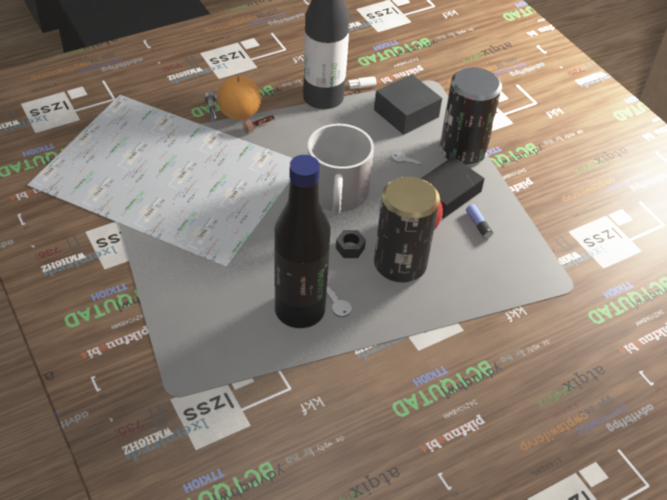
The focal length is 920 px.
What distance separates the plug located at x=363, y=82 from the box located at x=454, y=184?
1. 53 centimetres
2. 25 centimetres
2. 25 centimetres
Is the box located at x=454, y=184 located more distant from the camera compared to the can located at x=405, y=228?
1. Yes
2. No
1. Yes
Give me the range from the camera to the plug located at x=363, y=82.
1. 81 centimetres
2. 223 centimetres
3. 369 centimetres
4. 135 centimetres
4. 135 centimetres
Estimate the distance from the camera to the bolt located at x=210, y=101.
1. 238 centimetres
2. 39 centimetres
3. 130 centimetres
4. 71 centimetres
3. 130 centimetres
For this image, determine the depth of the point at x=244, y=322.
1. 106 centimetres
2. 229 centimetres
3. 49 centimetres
1. 106 centimetres
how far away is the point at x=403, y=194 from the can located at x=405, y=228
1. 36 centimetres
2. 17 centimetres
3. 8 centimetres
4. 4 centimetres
4. 4 centimetres
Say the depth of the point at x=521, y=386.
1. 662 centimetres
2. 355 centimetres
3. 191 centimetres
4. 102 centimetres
4. 102 centimetres
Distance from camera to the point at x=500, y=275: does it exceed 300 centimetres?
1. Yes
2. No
2. No
